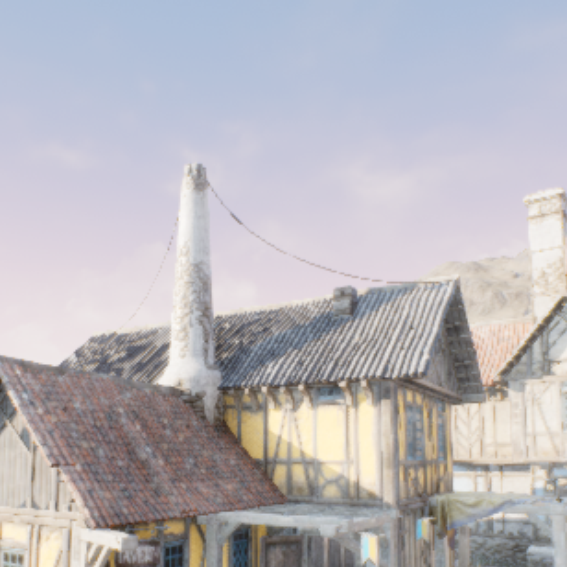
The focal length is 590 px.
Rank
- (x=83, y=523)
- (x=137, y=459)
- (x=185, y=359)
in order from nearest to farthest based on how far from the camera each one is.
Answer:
(x=83, y=523) < (x=137, y=459) < (x=185, y=359)

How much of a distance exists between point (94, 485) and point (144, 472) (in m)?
1.64

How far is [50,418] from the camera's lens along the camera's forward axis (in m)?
9.89

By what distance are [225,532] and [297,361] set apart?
5.08m

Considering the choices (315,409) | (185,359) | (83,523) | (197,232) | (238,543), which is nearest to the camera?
(83,523)

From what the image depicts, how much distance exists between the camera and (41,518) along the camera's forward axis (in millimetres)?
9162

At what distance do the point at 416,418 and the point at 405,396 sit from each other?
1140 mm

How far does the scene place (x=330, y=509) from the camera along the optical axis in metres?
12.5

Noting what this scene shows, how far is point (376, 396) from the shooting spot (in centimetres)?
1369

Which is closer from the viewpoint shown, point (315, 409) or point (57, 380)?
point (57, 380)

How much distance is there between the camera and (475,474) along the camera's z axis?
23892 millimetres

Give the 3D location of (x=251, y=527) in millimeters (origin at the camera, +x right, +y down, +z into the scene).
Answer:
(-757, 5757, 13034)

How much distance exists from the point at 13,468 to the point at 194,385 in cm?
562

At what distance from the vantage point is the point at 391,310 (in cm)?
1616

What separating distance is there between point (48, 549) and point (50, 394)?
113 inches

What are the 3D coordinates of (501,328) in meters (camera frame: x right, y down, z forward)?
(9.20, 2.18, 26.24)

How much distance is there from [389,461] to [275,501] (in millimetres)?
2847

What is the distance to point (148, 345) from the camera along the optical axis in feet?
64.7

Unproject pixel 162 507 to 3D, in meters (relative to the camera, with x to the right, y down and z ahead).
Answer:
(-2.24, 4.16, 10.20)

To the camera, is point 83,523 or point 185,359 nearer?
point 83,523

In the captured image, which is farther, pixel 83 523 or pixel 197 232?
pixel 197 232

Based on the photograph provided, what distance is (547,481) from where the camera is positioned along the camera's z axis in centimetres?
1982

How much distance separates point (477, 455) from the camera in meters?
23.5
